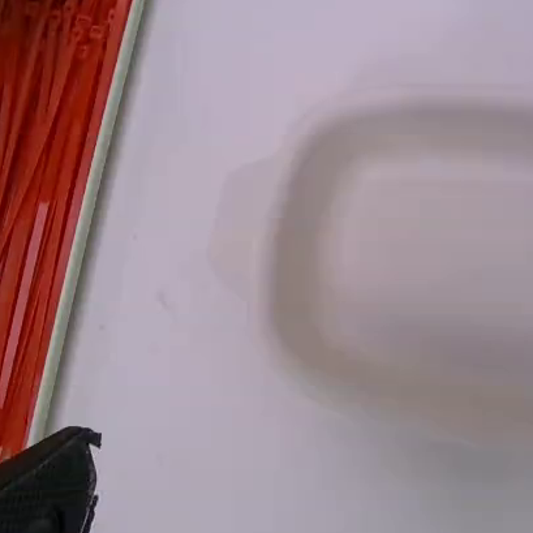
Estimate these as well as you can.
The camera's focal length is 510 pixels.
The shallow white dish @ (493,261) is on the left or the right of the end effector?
Right
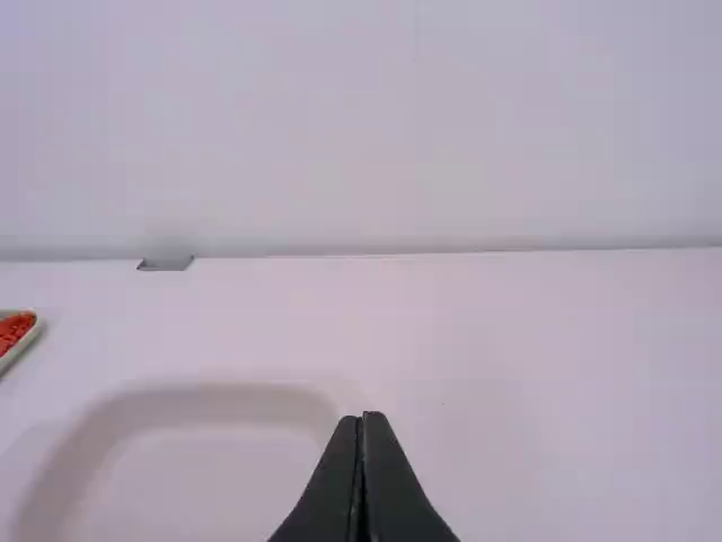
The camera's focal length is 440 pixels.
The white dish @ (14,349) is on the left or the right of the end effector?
Left
